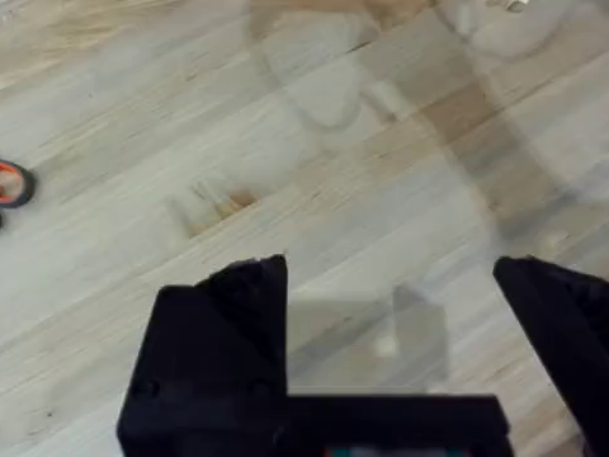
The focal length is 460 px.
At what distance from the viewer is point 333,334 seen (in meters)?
0.421

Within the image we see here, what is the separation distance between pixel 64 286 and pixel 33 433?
0.415ft

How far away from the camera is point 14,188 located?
0.428 metres

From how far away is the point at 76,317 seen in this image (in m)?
0.408

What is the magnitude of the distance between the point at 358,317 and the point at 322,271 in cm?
5.4

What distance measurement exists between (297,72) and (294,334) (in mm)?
262

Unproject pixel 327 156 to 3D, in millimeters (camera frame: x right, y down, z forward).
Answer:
(23, -71, 457)

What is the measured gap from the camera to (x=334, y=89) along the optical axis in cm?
47.4

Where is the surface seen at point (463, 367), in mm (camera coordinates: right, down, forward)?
(144, 126, 422)

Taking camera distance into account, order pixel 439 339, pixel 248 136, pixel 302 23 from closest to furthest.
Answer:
pixel 439 339 < pixel 248 136 < pixel 302 23

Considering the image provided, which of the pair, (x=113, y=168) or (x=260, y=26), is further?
(x=260, y=26)

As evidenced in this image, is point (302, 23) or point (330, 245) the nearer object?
point (330, 245)

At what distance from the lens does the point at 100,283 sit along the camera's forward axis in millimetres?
416

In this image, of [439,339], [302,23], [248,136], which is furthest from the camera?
[302,23]

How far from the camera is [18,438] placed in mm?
383

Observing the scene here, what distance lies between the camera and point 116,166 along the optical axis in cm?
44.1

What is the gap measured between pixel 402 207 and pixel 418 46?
0.176 m

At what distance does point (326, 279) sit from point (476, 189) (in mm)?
173

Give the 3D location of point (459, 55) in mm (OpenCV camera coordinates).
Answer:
(162, -181, 491)

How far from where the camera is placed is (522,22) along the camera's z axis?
1.656ft

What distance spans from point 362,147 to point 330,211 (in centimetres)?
7.3

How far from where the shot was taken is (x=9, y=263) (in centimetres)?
41.4

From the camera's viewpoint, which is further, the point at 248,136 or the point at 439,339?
the point at 248,136
